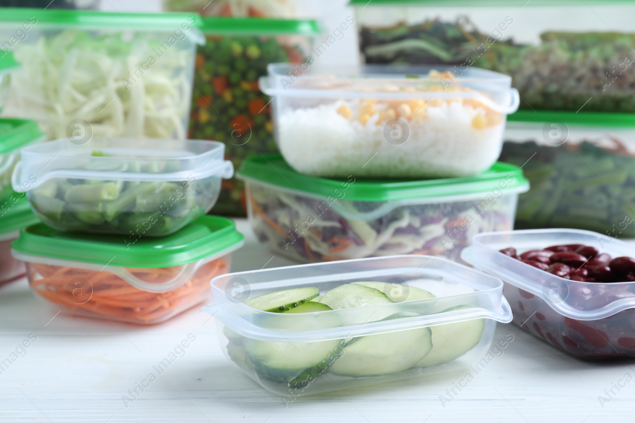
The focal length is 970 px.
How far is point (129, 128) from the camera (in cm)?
66.6
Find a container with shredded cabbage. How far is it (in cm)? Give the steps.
Position in the image: (374, 210)
Opposite edges: (247, 210), (514, 210)
Size in the image = 514 - 247 = 267 px
Real size: about 17.0 cm
Depth = focal length * real size / size in the image = 970 * 17.0 / 267 = 61.8 cm
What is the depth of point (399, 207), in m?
0.601
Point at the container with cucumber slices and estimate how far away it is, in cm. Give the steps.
Position in the image: (356, 321)
Opposite edges: (219, 329), (508, 311)
Size in the image = sqrt((508 - 219)^2 + (329 - 311)^2) = 290 px
Real size: about 14.2 cm
Depth = focal length * real size / size in the image = 970 * 14.2 / 290 = 47.5 cm
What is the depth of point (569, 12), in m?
0.696
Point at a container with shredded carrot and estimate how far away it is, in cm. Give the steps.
Position in the image: (127, 269)
Opposite edges: (27, 272), (228, 265)
Size in the image = sqrt((228 - 27)^2 + (272 - 265)^2) = 201 px
Real size: about 11.3 cm
Depth = focal length * real size / size in the image = 970 * 11.3 / 201 = 54.5 cm
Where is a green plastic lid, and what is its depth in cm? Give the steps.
Position in the image: (378, 190)
Opposite edges: (239, 177), (526, 184)
Size in the image = sqrt((526 - 239)^2 + (184 - 177)^2) = 287 px
Real size: about 18.4 cm
Depth = focal length * real size / size in the image = 970 * 18.4 / 287 = 62.2 cm
